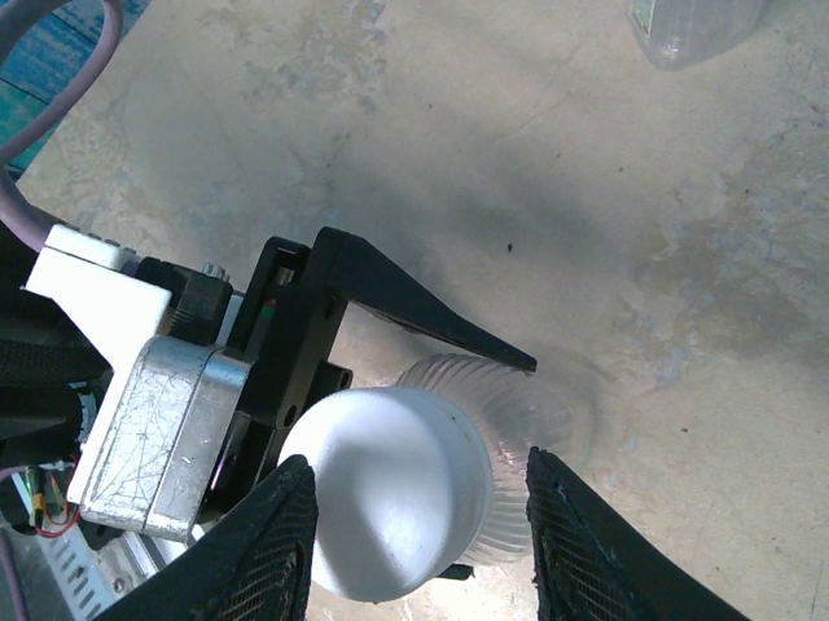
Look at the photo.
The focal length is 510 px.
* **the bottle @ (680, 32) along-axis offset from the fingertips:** 11 inches
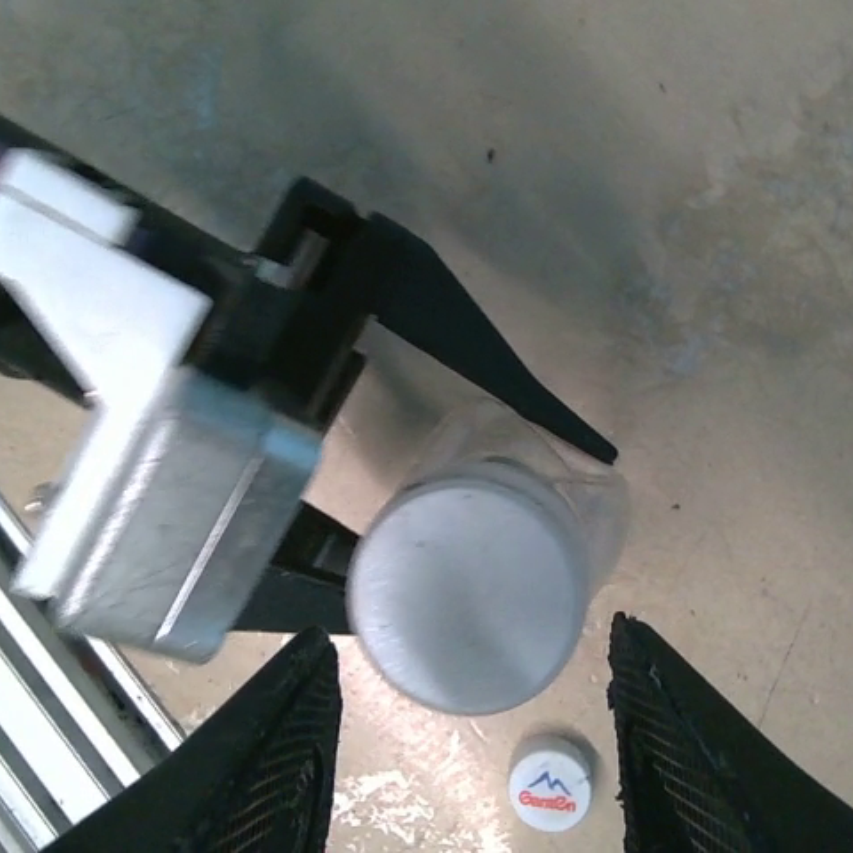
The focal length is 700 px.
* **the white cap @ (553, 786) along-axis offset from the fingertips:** 4 inches
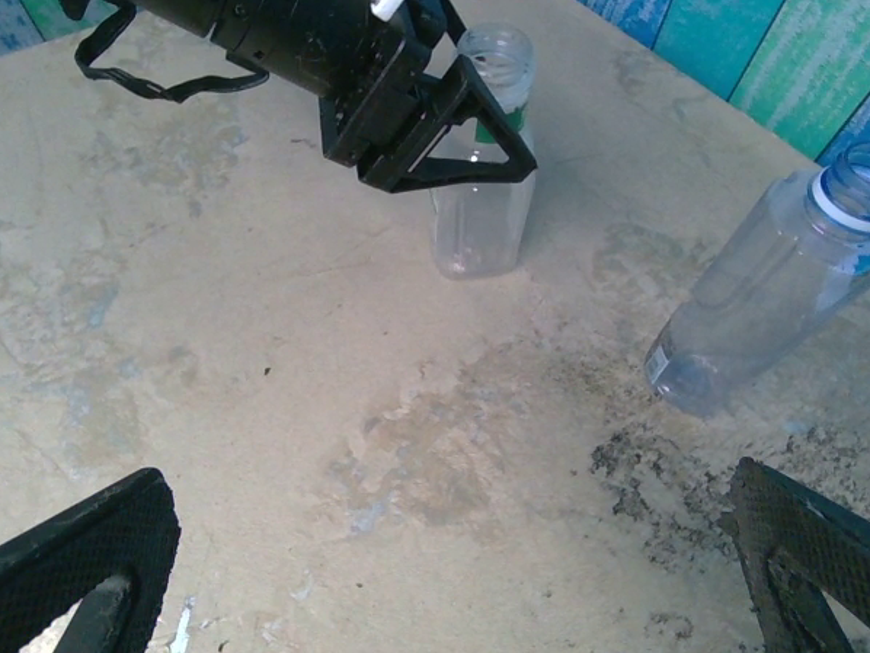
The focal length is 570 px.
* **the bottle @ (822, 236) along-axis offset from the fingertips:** 5 inches
